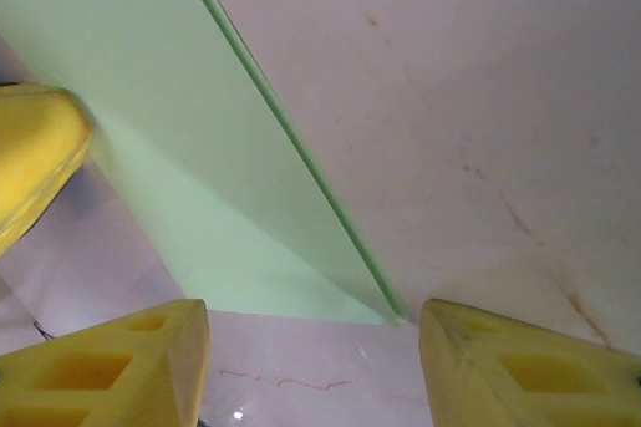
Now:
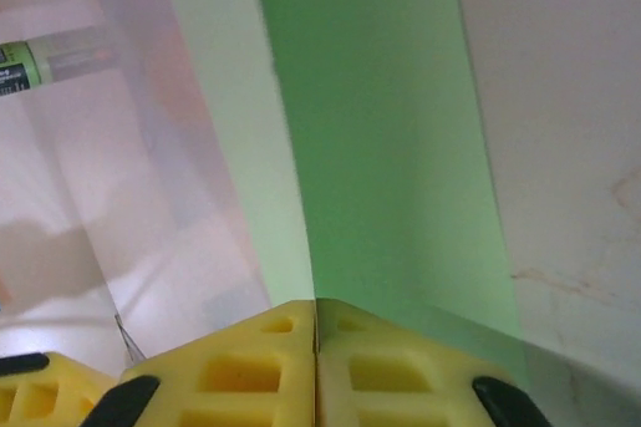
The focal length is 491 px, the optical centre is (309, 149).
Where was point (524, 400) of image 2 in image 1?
on the gripper
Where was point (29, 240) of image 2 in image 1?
out of view
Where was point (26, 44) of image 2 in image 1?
out of view
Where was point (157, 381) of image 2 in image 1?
on the gripper
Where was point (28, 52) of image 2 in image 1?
out of view
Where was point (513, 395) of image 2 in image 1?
on the gripper
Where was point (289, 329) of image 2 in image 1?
on the gripper
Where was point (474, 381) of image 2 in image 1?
on the gripper
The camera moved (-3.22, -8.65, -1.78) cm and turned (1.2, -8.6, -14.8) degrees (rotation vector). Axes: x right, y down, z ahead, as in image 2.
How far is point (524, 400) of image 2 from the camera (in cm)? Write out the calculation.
Same point in image 1: it moves with the camera, so can't triangulate
Estimated depth ≈ 5.9 cm
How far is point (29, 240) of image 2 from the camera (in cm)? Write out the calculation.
Same point in image 1: out of view, so can't triangulate
Estimated depth ≈ 64.8 cm
